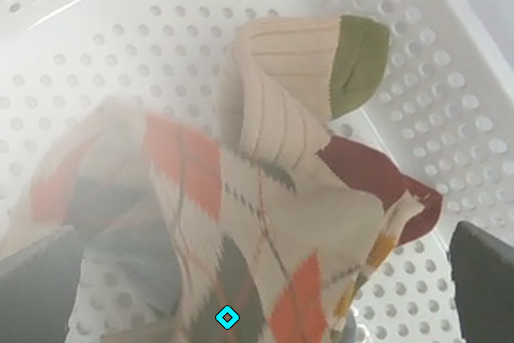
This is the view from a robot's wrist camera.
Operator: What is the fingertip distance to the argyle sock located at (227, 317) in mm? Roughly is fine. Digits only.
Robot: 87
